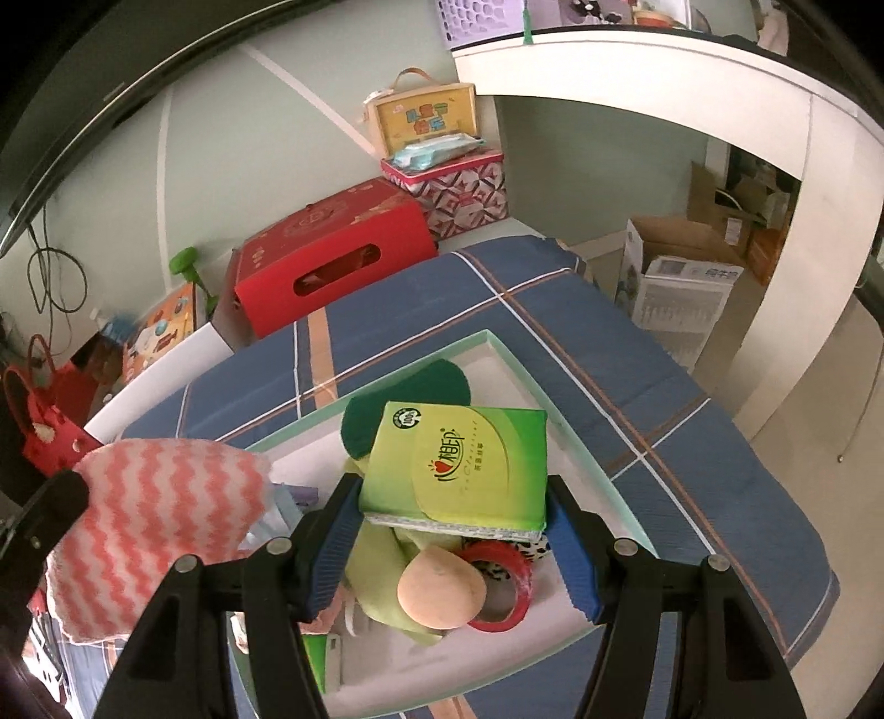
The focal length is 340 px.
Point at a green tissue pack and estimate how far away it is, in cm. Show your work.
Pixel: (446, 468)
Endpoints: (368, 465), (546, 476)
Span in the image = √((546 − 368)² + (476 − 465)²) = 178 px
True span ≈ 6.0 cm
Depth = focal length × true span / span in the image = 340 × 6.0 / 178 = 11.5 cm
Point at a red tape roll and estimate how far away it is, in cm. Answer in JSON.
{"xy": [489, 550], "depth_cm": 17.6}
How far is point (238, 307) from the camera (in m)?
0.516
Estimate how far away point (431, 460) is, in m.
0.112
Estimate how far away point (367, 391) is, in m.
0.269
